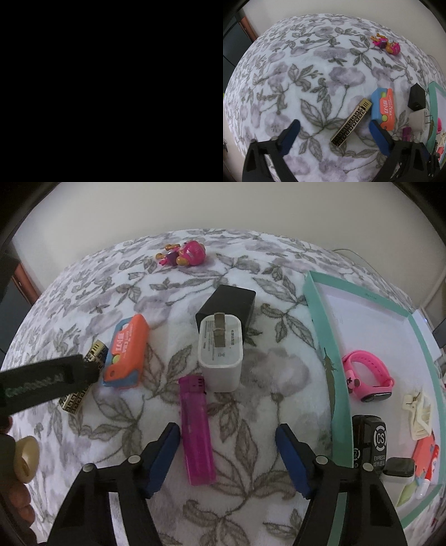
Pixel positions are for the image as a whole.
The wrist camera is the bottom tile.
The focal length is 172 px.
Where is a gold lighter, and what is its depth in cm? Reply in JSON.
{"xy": [97, 350], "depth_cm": 13.5}
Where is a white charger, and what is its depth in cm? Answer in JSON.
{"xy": [220, 353], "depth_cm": 10.3}
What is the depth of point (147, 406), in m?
0.132
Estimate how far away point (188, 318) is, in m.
0.168
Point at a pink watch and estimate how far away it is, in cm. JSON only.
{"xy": [368, 378], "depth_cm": 13.4}
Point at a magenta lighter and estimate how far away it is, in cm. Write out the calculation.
Location: (196, 431)
Endpoints: (181, 431), (209, 428)
Span in the image = sqrt((209 - 181)**2 + (431 - 428)**2) = 28 px
True span ~ 2.0 cm
Distance from the camera = focal length * true span / span in the image = 172 * 2.0 / 28 = 12.3 cm
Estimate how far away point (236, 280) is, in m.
0.193
